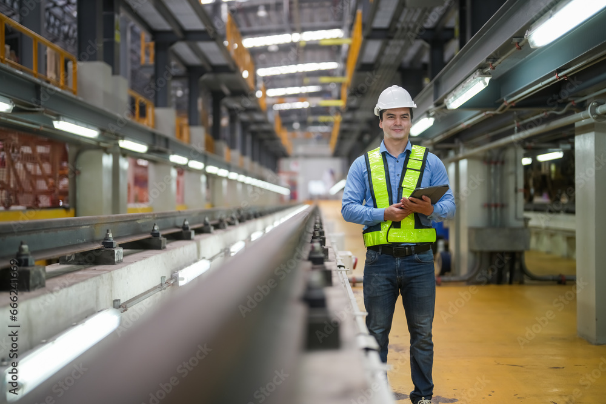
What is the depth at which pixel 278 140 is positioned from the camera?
91.1 feet

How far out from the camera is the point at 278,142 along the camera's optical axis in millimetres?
28547

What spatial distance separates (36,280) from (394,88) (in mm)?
2414

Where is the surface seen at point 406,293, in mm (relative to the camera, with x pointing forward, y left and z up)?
(2199, -545, -480)

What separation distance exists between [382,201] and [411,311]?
60cm

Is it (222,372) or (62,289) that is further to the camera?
(62,289)

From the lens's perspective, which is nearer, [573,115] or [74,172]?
[573,115]

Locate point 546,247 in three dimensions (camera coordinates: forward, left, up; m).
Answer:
(11.16, -6.48, -1.21)

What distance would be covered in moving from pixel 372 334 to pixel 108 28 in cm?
846

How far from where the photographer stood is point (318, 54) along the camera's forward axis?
2284 cm

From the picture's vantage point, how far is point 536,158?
31.1 ft

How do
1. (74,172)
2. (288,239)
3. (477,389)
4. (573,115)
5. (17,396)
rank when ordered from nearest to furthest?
(288,239) → (17,396) → (477,389) → (573,115) → (74,172)

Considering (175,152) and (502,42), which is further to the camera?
(175,152)

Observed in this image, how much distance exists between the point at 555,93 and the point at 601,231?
1.49 meters

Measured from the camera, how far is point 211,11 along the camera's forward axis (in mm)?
16750

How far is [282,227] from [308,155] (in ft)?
113

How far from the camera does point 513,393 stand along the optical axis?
295cm

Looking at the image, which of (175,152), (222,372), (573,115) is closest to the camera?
(222,372)

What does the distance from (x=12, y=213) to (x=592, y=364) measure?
7.91 m

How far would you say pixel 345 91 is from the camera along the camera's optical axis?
14.6 meters

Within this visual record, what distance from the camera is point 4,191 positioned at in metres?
7.06

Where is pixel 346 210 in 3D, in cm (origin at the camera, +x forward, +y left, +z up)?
(221, -23, -4)

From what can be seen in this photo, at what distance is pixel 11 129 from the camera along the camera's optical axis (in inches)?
278
